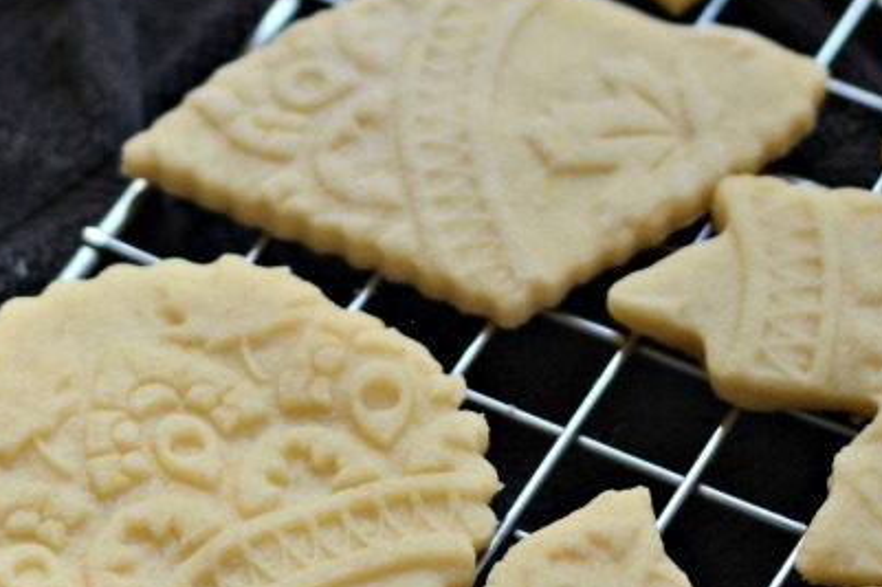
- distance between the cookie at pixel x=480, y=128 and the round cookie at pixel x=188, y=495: 6.1 cm
